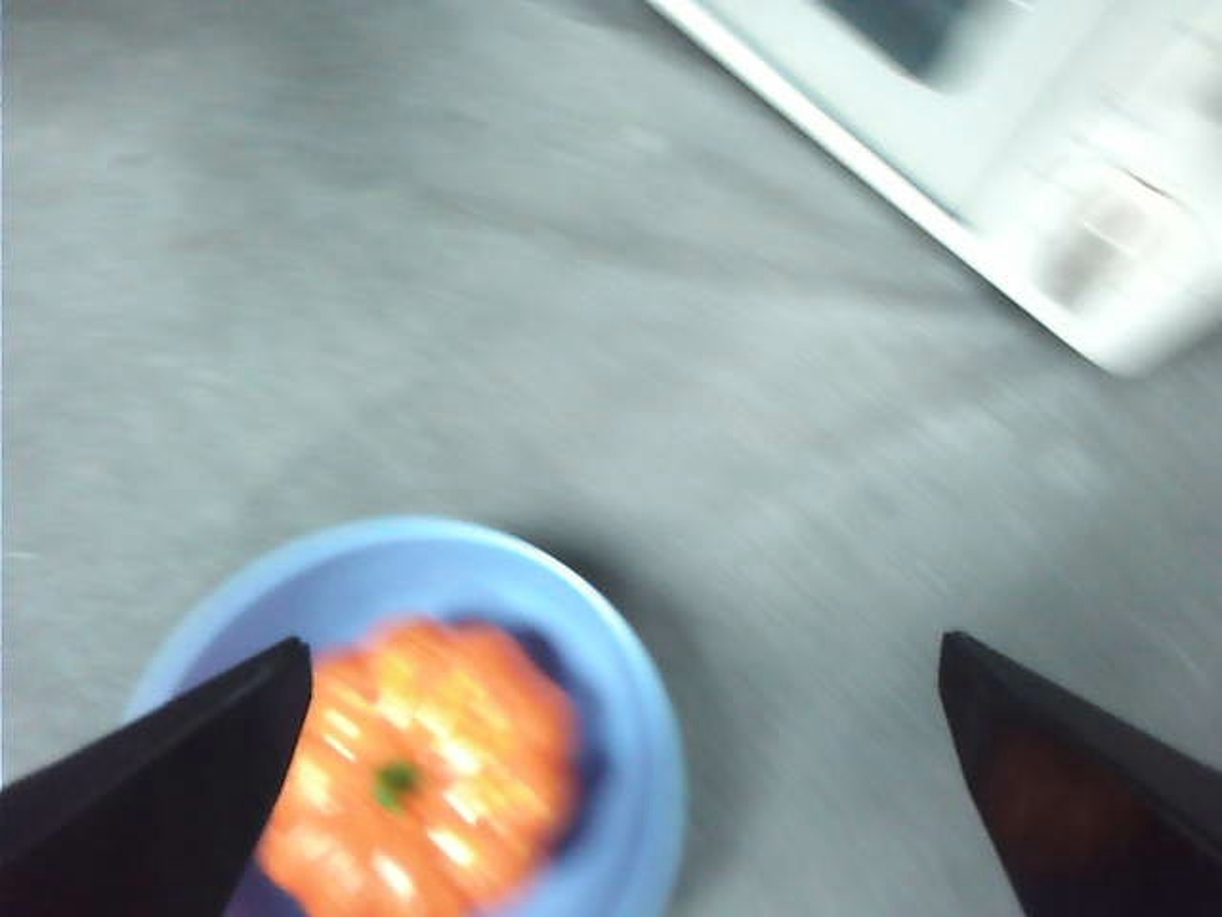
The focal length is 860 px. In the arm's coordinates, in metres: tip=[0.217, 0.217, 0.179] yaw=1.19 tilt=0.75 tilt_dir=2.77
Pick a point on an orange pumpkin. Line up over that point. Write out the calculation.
Orange pumpkin: pixel (430, 791)
Going straight down, the gripper lands at: (626, 726)
Offset right in the picture ~ -0.047 m
Offset up in the picture ~ -0.017 m
Picture right, in the arm's axes = (cos(yaw), sin(yaw)) = (cos(1.19), sin(1.19)) = (0.372, 0.928)
Picture up, in the arm's axes = (-sin(yaw), cos(yaw)) = (-0.928, 0.372)
Move = offset right * picture right + offset up * picture up = -0.047 * (0.372, 0.928) + (-0.017) * (-0.928, 0.372) = (-0.002, -0.050) m
New position = tip + move = (0.217, 0.217) + (-0.002, -0.050) = (0.215, 0.167) m
Length of the move = sqrt((-0.002)**2 + (-0.050)**2) = 0.050 m
Lined up before moving (within 0.02 m)? 0.050 >= 0.02, so no
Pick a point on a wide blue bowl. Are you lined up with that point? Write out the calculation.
Wide blue bowl: pixel (350, 577)
Going straight down, the gripper lands at: (626, 726)
Offset right in the picture ~ -0.078 m
Offset up in the picture ~ 0.040 m
Picture right, in the arm's axes = (cos(yaw), sin(yaw)) = (cos(1.19), sin(1.19)) = (0.372, 0.928)
Picture up, in the arm's axes = (-sin(yaw), cos(yaw)) = (-0.928, 0.372)
Move = offset right * picture right + offset up * picture up = -0.078 * (0.372, 0.928) + 0.040 * (-0.928, 0.372) = (-0.066, -0.058) m
New position = tip + move = (0.217, 0.217) + (-0.066, -0.058) = (0.151, 0.159) m
Length of the move = sqrt((-0.066)**2 + (-0.058)**2) = 0.088 m
Lined up (within 0.02 m)? 0.088 >= 0.02, so no
